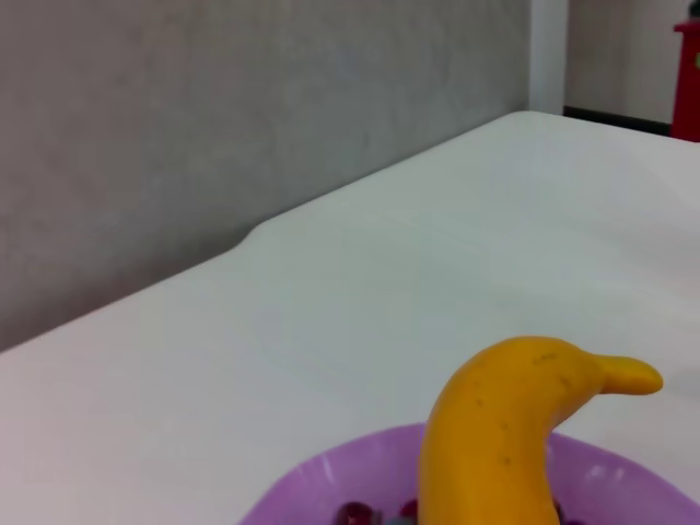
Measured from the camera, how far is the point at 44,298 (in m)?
0.540

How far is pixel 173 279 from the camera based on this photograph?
0.571 metres

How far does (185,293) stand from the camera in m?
0.548

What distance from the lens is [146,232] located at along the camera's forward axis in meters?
0.570

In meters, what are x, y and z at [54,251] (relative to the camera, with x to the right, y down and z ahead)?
(-0.228, -0.011, 0.531)

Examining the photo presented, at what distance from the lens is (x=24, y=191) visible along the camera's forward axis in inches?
19.76

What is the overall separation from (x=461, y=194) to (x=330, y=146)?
0.442 feet

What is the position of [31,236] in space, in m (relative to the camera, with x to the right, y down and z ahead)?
(-0.239, -0.022, 0.516)

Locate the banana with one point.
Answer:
(492, 439)

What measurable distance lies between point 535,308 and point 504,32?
408 millimetres

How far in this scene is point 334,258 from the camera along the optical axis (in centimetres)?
56.3

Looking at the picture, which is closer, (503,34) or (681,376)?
(681,376)

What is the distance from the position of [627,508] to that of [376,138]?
1.546 feet

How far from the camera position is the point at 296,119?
0.619 m

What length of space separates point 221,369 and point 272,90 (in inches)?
10.51

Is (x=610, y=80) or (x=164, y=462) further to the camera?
(x=610, y=80)

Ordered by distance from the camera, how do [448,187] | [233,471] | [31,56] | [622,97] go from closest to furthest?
[233,471], [31,56], [448,187], [622,97]

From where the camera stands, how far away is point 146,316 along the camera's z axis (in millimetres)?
526
